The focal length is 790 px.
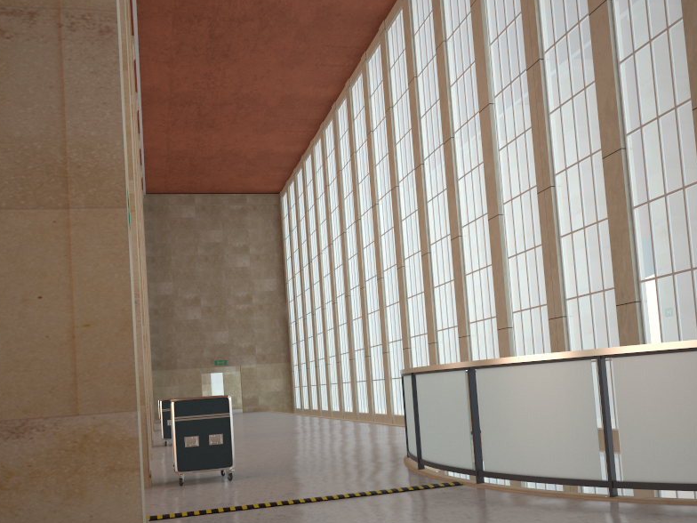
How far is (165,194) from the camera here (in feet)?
204

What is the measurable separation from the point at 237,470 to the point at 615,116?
1149 centimetres

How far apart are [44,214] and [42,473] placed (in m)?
2.54

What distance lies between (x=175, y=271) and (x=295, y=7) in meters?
32.0

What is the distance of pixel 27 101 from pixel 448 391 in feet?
22.7

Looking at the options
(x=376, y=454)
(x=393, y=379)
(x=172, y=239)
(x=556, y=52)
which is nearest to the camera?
(x=376, y=454)

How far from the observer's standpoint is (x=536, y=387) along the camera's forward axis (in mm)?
9912

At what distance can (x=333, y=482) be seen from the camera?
41.1 feet

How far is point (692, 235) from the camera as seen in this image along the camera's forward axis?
51.5 feet

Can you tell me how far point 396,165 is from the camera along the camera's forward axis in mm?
34442

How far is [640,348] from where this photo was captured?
28.7ft

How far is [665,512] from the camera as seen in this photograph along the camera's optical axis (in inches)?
308

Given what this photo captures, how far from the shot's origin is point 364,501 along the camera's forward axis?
10.3 m

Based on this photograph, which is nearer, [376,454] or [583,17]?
[376,454]

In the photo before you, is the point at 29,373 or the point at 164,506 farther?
the point at 164,506

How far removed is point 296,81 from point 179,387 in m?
28.3

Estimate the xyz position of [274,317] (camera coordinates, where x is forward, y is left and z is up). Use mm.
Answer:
(62782, 5894, -4511)

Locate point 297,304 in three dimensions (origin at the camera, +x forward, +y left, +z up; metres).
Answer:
(59.13, 3.82, -3.25)

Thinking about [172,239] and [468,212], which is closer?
[468,212]

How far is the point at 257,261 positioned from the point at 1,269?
55.5m

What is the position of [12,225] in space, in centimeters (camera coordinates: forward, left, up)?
(796, 330, 34)

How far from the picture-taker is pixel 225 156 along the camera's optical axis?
53846 millimetres

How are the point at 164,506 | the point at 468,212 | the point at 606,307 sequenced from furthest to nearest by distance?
the point at 468,212 > the point at 606,307 > the point at 164,506
